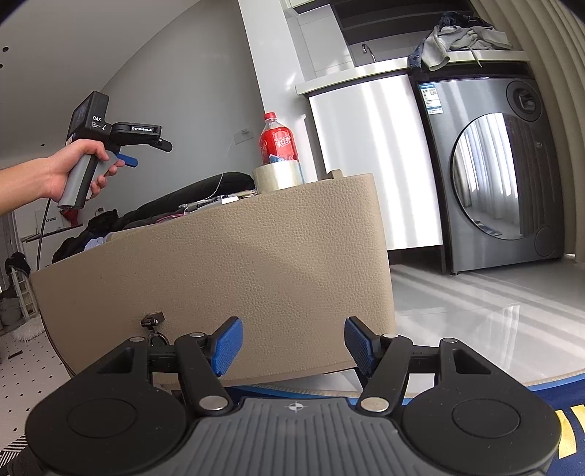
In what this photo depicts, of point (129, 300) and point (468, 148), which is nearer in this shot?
point (129, 300)

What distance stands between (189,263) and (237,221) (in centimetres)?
5.3

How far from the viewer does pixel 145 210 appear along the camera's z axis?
6.961 ft

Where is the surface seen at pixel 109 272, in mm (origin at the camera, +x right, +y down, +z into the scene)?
(-176, 12, 216)

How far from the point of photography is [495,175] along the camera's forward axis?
82.0cm

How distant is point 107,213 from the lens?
2571 mm

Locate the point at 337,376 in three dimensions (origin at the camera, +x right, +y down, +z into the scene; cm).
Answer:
(10.6, 28.5, 61.5)

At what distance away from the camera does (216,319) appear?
222mm

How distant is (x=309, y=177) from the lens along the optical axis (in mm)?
1309

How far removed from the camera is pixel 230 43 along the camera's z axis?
1660 mm

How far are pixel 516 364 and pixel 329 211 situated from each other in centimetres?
60.8

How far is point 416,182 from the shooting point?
101.4 centimetres

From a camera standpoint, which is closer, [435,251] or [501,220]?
[501,220]

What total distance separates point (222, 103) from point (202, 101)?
8.96 inches

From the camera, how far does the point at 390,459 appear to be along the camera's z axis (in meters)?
0.037

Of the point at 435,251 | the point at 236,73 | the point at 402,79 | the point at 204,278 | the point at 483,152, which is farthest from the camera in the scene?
the point at 236,73

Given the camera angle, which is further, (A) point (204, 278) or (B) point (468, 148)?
(B) point (468, 148)

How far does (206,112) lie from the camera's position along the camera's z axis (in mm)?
1941

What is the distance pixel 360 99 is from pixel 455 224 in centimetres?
65.2

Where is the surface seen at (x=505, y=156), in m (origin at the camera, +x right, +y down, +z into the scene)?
(0.836, -0.409, 0.778)

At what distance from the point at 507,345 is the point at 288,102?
1.372 metres

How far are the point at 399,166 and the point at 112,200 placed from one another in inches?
125.70

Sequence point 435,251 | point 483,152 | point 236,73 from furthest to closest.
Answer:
point 236,73, point 435,251, point 483,152
